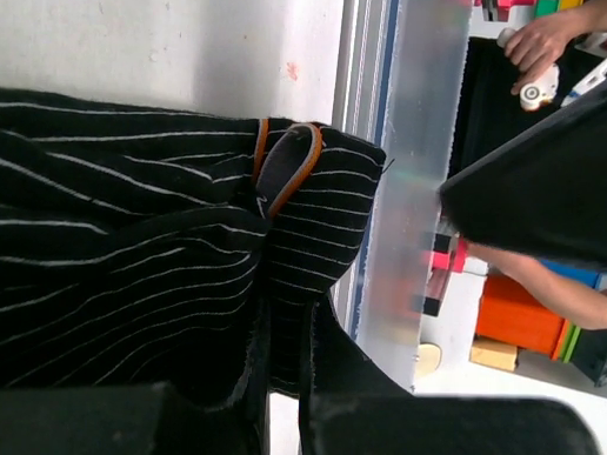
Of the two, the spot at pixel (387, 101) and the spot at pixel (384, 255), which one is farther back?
The spot at pixel (384, 255).

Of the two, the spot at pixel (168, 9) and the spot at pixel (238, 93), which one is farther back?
The spot at pixel (238, 93).

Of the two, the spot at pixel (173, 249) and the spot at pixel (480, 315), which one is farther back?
The spot at pixel (480, 315).

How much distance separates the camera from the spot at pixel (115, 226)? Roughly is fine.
87 millimeters.

